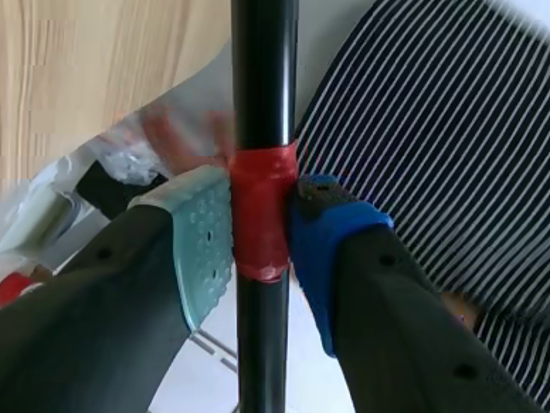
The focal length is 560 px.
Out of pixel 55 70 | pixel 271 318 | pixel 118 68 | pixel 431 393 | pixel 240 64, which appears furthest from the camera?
pixel 118 68

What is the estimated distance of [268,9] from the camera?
0.103 m

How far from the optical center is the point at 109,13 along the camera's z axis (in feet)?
1.020

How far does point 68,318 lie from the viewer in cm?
7.5

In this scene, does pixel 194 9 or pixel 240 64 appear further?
pixel 194 9

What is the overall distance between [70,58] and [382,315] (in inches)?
10.99

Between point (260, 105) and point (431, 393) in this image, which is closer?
point (431, 393)

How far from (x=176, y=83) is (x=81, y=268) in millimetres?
372

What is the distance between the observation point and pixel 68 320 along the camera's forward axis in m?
0.075

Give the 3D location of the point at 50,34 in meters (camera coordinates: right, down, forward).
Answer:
(-0.113, -0.087, 0.282)

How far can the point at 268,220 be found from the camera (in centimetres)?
12.0

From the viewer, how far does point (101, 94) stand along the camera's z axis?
35.7cm

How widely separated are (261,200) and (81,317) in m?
0.050

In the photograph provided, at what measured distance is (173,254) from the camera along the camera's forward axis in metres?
0.098

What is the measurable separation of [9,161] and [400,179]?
30.3 cm

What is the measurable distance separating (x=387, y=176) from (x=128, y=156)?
5.103ft

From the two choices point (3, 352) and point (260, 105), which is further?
point (260, 105)

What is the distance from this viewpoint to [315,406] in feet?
6.799

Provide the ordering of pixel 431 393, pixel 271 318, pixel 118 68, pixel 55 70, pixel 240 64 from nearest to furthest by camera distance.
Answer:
pixel 431 393, pixel 240 64, pixel 271 318, pixel 55 70, pixel 118 68

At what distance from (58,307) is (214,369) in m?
2.200

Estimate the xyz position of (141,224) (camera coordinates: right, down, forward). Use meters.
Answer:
(-0.022, 0.003, 0.095)

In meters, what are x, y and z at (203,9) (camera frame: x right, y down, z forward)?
(-0.052, -0.143, 0.399)

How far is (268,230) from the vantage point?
0.121m
